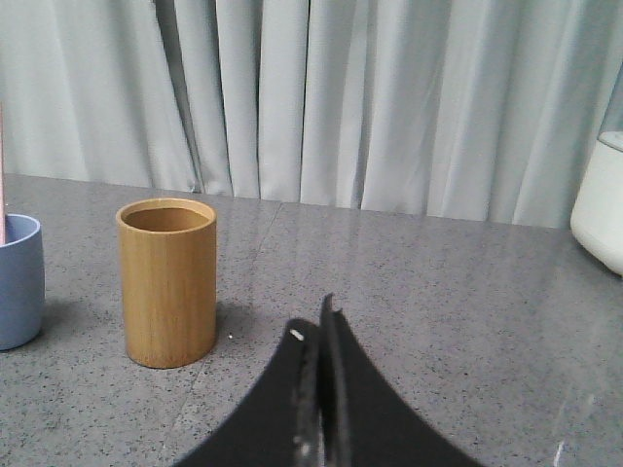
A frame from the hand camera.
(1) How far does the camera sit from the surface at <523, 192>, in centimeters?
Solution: About 79.8 cm.
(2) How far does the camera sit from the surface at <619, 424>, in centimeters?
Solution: About 39.3 cm.
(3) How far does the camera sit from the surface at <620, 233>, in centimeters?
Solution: About 61.6 cm.
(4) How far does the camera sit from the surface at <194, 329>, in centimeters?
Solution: About 41.6 cm.
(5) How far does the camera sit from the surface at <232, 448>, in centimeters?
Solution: About 6.5 cm.
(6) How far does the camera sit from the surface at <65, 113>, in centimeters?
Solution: About 83.4 cm.
